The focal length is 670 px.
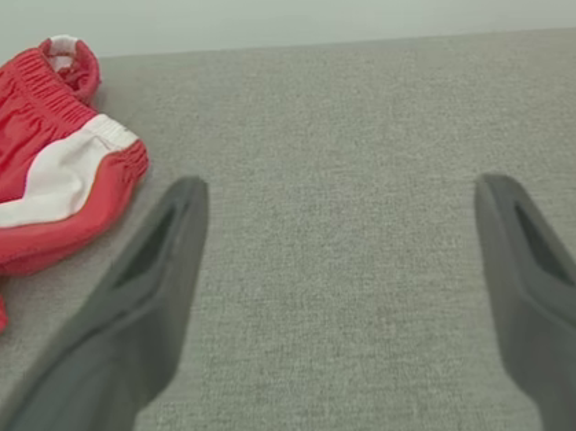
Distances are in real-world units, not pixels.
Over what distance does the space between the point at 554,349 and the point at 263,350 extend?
183 millimetres

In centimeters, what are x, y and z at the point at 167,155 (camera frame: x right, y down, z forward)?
(-6.5, -3.3, 36.4)

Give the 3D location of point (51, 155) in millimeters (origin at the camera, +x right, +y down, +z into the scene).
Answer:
(-109, -28, 313)

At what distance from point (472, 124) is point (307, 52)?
0.153 metres

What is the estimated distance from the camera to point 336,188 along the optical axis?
32.0 centimetres

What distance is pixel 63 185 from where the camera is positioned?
0.312m

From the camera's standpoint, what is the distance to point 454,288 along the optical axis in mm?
263

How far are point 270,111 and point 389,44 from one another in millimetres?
120

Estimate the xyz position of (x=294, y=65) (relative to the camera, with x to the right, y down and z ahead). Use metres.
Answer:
(0.005, -0.102, 0.444)

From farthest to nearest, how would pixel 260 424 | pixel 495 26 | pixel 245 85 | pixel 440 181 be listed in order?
1. pixel 495 26
2. pixel 245 85
3. pixel 440 181
4. pixel 260 424

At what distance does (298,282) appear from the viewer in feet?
0.909

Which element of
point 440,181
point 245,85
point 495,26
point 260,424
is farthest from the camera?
point 495,26

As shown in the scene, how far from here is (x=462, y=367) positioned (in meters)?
0.238

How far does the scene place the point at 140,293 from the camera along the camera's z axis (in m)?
0.088

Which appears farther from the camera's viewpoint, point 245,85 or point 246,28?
point 246,28

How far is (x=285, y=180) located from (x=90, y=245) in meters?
0.096

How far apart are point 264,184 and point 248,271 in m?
0.060

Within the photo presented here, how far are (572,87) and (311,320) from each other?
22.6 cm

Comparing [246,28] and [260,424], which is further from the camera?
[246,28]

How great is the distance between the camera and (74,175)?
1.030 ft

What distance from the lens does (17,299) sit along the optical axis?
0.954ft

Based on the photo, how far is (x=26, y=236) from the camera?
0.281m
